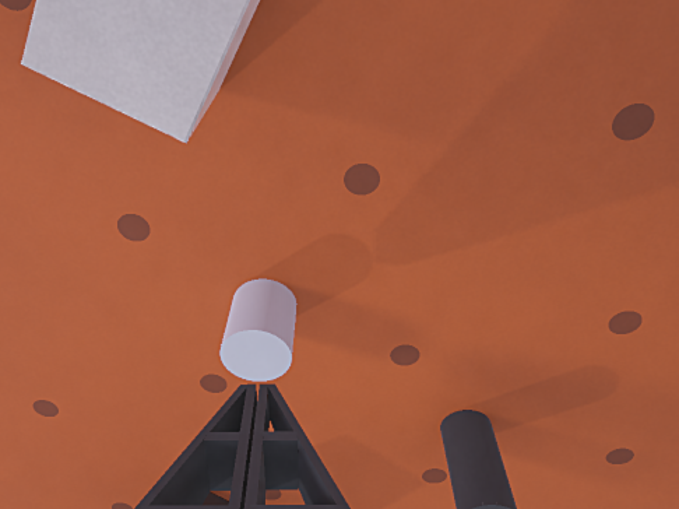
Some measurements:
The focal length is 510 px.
side offset from the gripper to the cap located at x=477, y=470 - Right by 5.5 cm.
side offset from the gripper to the block located at x=141, y=4 - Left by 1.3 cm.
side offset from the gripper to the spot at x=105, y=481 - Left by 5.9 cm.
side offset from the gripper to the spot at x=62, y=312 - Left by 5.6 cm.
side offset from the gripper to the spot at x=90, y=410 - Left by 5.7 cm.
fingertip aim correction toward the cap located at x=260, y=332 - Right by 0.0 cm, up by 1.1 cm.
fingertip approach offset of the cap located at x=477, y=470 - 0.8 cm.
